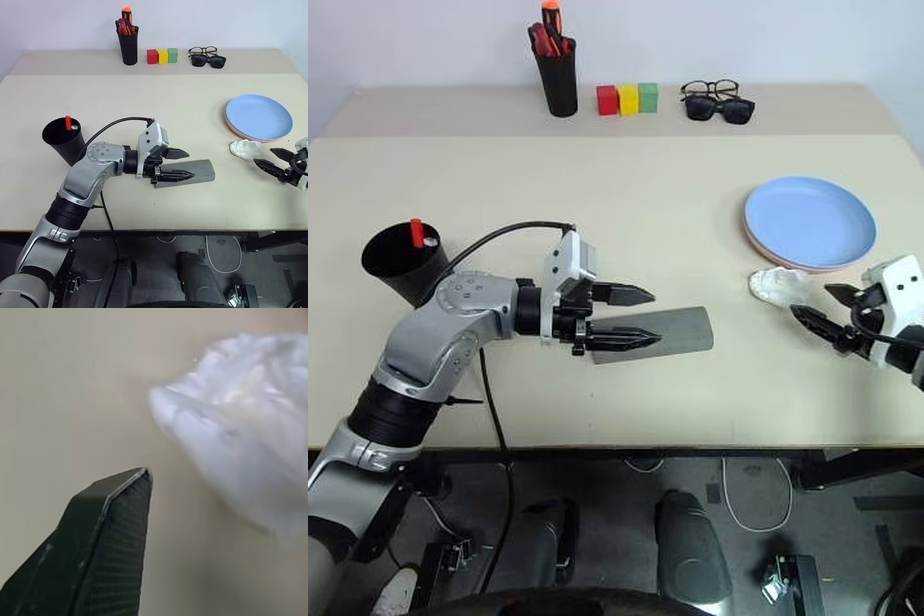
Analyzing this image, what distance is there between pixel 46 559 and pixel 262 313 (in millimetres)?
162

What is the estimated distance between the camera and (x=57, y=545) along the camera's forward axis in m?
0.070

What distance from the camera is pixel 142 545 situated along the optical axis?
9.5 cm

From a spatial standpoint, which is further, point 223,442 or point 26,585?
point 223,442

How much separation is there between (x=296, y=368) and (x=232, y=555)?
0.064 meters

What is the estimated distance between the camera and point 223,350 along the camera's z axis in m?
0.166

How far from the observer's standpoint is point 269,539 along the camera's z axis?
0.142 metres

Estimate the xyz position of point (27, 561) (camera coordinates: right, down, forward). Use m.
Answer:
(-0.017, 0.014, 0.070)

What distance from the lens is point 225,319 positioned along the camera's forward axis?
199 mm

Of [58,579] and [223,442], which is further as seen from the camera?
[223,442]

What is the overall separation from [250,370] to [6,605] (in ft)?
0.385

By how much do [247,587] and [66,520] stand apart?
0.250 ft

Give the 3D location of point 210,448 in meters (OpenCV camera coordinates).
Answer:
(0.018, -0.004, 0.146)

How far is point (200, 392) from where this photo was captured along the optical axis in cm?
16.1

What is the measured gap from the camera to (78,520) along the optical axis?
7.4 centimetres

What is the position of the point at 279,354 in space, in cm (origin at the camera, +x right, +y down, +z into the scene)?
(4.2, -3.6, 15.4)

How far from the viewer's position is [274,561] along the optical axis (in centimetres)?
13.7

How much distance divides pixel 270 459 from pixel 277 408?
0.019 meters

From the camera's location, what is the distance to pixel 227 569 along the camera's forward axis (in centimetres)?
13.8
